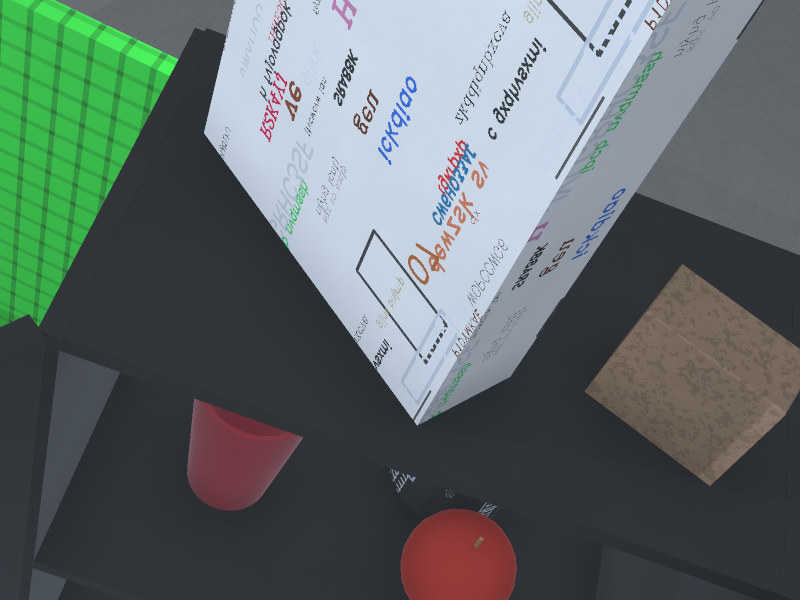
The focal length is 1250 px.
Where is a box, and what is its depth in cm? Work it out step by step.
Position in the image: (699, 376)
Endpoints: (633, 326), (769, 428)
Size in pixels = √((769 - 633)² + (428 - 326)²) = 170 px
Real size ≈ 7.4 cm
Distance from the camera = focal length · real size / size in pixels = 1250 · 7.4 / 170 = 54.4 cm
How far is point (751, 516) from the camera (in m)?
0.587
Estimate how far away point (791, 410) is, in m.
0.631
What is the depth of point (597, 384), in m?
0.592
